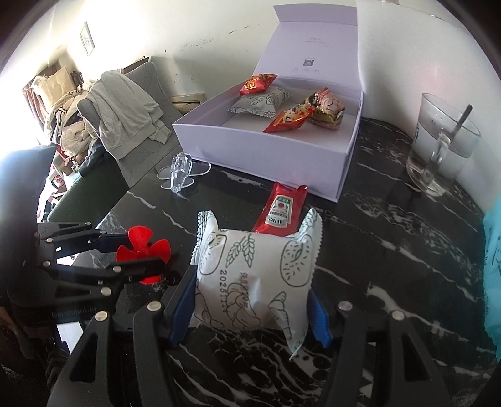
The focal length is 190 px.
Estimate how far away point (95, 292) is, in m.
0.083
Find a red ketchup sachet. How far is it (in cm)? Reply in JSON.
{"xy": [279, 218], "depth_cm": 17.5}
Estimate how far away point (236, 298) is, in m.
0.089
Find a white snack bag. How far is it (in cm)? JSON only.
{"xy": [253, 279], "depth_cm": 8.8}
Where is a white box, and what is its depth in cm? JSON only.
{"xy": [313, 156], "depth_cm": 15.7}
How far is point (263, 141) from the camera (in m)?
0.175
